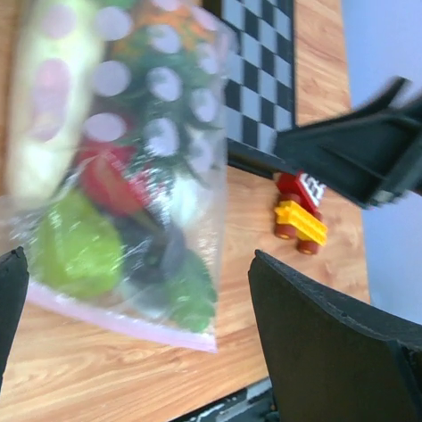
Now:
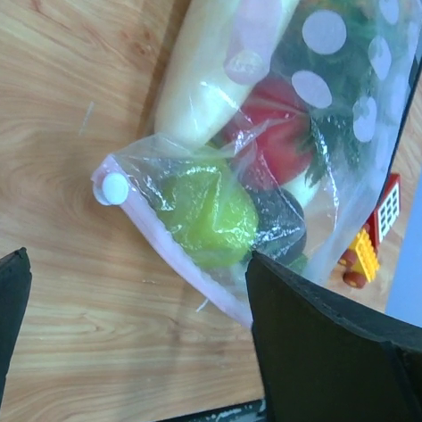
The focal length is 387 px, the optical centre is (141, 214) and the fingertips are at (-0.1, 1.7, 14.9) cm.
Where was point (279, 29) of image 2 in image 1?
[78, 86]
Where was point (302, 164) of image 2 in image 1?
[142, 185]
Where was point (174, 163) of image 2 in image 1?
[22, 216]
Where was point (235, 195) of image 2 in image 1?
[80, 228]
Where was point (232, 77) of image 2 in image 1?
[40, 136]
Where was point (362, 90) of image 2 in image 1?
[149, 115]
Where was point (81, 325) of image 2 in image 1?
[13, 379]
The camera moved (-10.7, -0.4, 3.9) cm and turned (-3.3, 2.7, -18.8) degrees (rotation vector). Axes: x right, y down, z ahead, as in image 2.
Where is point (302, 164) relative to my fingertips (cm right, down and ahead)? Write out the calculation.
Match in image 1: (142, 185)
Lens distortion: small
Corrected for the turn = (142, 185) rotated by (3.3, -2.7, 18.8) degrees = (137, 162)
Disparity in x = 137 - 302 = -165 px
Pixels from centre = 137 - 141 = -4 px
Depth = (focal length × move right - pixels from centre × move ahead) / disparity = (387 × (-10.7) - (-4) × 3.9) / (-165) = (-4140.9 - (-15.6)) / (-165) = -4125.3 / (-165) = 25.0 cm
Right of the camera = (x - centre x) × depth / focal length = (302 - 141) × 25.0 / 387 = 10.4 cm
Down from the camera = (y - centre y) × depth / focal length = (164 - 214) × 25.0 / 387 = -3.2 cm
Offset = (right, down, depth) - fingertips = (10.4, -3.2, 25.0) - (-0.1, 1.7, 14.9) = (10.5, -4.9, 10.1) cm
Is that point where the fingertips would close? no
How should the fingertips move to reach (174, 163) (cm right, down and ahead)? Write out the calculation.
Match in image 1: (22, 216)
Lens distortion: small
Corrected for the turn = (22, 216) rotated by (3.3, -2.7, 18.8) degrees = (11, 152)
Disparity in x = 11 - 174 = -163 px
Pixels from centre = 11 - 141 = -130 px
Depth = (focal length × move right - pixels from centre × move ahead) / disparity = (387 × (-10.7) - (-130) × 3.9) / (-163) = (-4140.9 - (-507)) / (-163) = -3633.9 / (-163) = 22.3 cm
Right of the camera = (x - centre x) × depth / focal length = (174 - 141) × 22.3 / 387 = 1.9 cm
Down from the camera = (y - centre y) × depth / focal length = (163 - 214) × 22.3 / 387 = -2.9 cm
Offset = (right, down, depth) - fingertips = (1.9, -2.9, 22.3) - (-0.1, 1.7, 14.9) = (2.0, -4.6, 7.4) cm
Is that point where the fingertips would close? no
